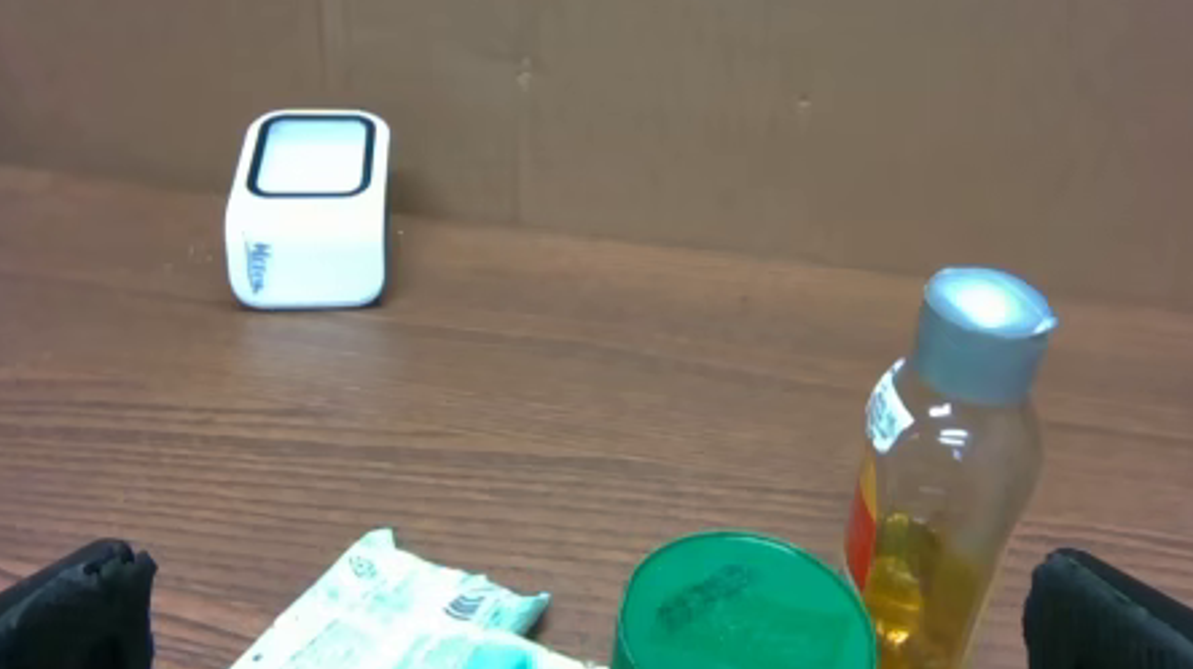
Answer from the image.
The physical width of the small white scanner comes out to 89 millimeters.
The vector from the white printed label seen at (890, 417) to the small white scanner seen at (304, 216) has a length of 375 millimeters.
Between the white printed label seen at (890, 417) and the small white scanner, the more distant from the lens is the small white scanner.
